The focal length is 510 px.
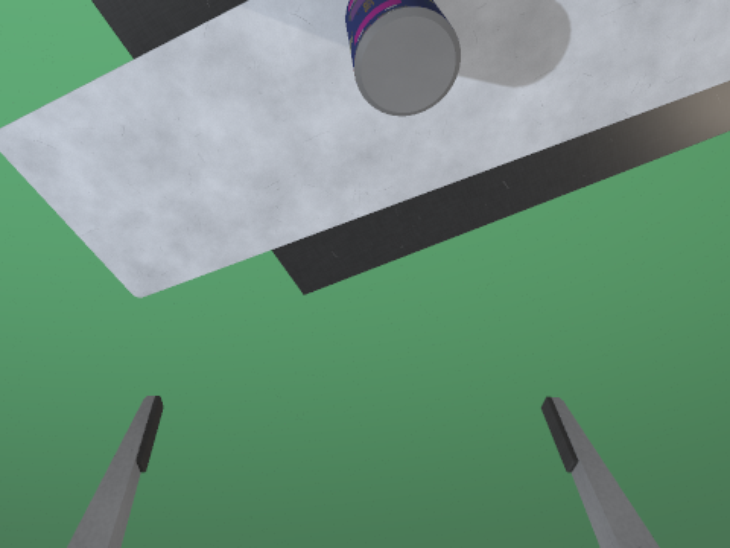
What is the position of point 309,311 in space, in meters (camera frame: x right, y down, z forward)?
(-0.188, 0.126, 1.717)

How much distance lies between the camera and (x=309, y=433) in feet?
7.15

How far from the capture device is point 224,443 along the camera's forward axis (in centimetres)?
219.4

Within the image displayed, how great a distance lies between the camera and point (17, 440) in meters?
2.09

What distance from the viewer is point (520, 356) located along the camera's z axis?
1945 mm

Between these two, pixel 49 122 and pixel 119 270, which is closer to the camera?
pixel 49 122

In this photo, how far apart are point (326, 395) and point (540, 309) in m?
0.85

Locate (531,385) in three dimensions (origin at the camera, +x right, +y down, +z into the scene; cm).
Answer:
(64.1, 43.5, 206.3)

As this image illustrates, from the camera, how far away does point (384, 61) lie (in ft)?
1.04

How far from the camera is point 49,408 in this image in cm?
196.1

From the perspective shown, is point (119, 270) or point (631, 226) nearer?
point (119, 270)

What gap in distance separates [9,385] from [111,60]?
1.39m

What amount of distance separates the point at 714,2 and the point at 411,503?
2.60m

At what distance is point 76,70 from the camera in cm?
115.6

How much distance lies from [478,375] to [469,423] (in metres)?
0.32

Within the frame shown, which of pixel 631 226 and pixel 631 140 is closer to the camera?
pixel 631 140

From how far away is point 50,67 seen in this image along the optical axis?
3.760 ft
